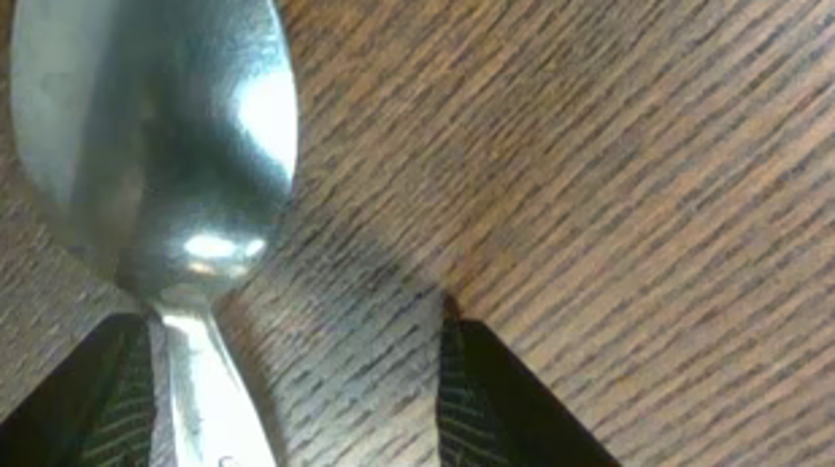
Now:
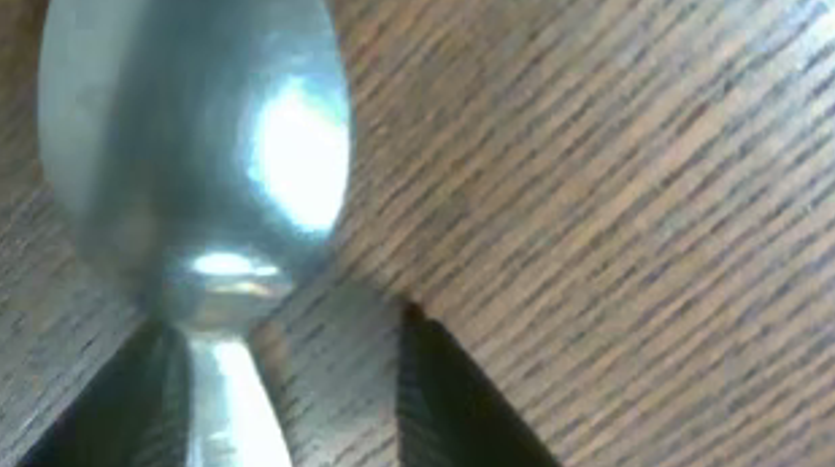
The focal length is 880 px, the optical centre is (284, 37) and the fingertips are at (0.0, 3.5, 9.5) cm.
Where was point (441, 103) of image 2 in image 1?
[615, 34]
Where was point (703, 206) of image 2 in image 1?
out of view
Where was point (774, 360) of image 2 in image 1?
out of view
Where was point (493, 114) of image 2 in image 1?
[668, 47]
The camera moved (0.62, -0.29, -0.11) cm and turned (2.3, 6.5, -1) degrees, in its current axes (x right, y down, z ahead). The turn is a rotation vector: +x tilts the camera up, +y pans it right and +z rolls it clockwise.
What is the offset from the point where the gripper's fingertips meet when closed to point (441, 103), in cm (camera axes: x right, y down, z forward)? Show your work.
Same point in image 1: (615, 34)
Lens distortion: small
With the camera's turn undone = (615, 34) rotated by (-2.3, -6.5, 1) degrees = (505, 74)
Shift in x = 505 - 441 = 64 px
Pixels from centre = 505 - 284 = 221 px
Depth = (focal length * move right - pixels from centre * move ahead) / shift = (880 * 0.62 - 221 * (-0.11)) / 64 = (545.6 - (-24.31)) / 64 = 569.91 / 64 = 8.9 cm
Right of the camera = (x - centre x) * depth / focal length = (441 - 284) * 8.9 / 880 = 1.6 cm
Down from the camera = (y - centre y) * depth / focal length = (103 - 37) * 8.9 / 880 = 0.7 cm
Offset = (right, down, depth) - fingertips = (1.6, 0.7, 8.9) - (0.0, 3.5, 9.5) = (1.6, -2.8, -0.6) cm
Is that point where the fingertips would close? no
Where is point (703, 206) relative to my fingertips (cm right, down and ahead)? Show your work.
Same point in image 1: out of view, so can't triangulate
Depth ~ 9.0 cm
Right of the camera = (x - centre x) * depth / focal length = (703 - 284) * 9.0 / 880 = 4.3 cm
Down from the camera = (y - centre y) * depth / focal length = (206 - 37) * 9.0 / 880 = 1.7 cm
Offset = (right, down, depth) - fingertips = (4.3, 1.7, 9.0) - (0.0, 3.5, 9.5) = (4.3, -1.8, -0.5) cm
Is that point where the fingertips would close? no
